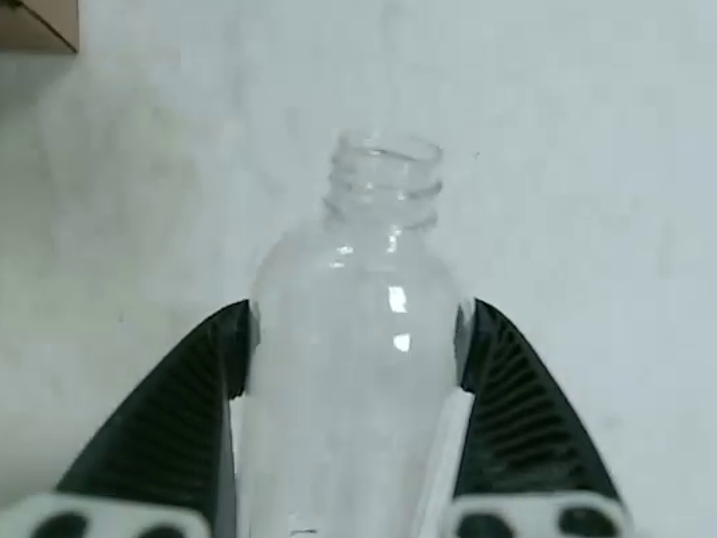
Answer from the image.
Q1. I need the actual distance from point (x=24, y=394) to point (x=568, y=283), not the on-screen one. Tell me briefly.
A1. Best guess: 23.3 centimeters.

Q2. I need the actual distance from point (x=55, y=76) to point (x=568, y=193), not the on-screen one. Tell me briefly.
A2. Best guess: 22.2 centimeters.

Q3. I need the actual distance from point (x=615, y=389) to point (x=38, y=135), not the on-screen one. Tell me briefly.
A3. Best guess: 27.0 centimeters.

